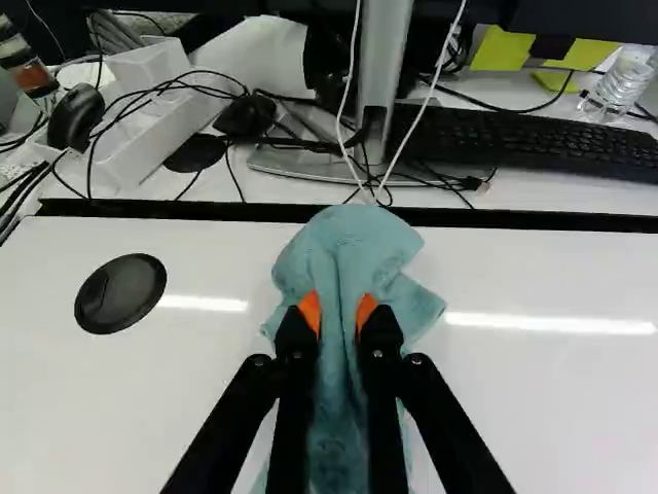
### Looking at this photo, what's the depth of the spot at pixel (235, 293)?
10.0 in

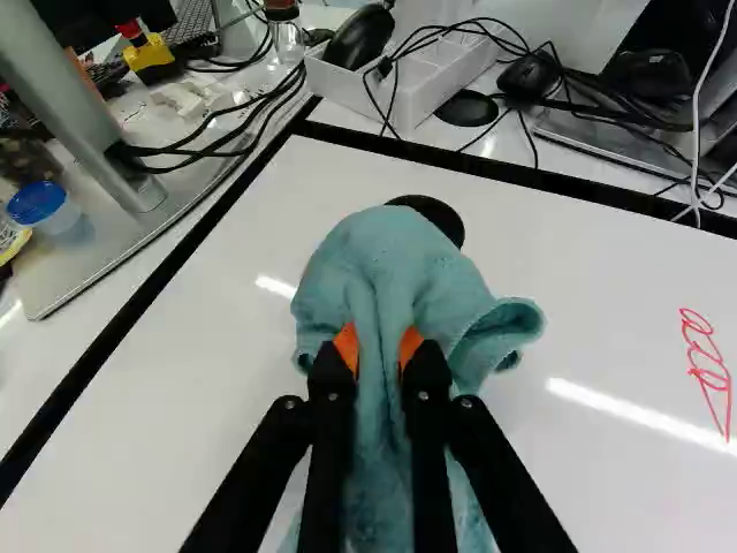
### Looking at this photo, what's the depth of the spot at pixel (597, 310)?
8.9 in

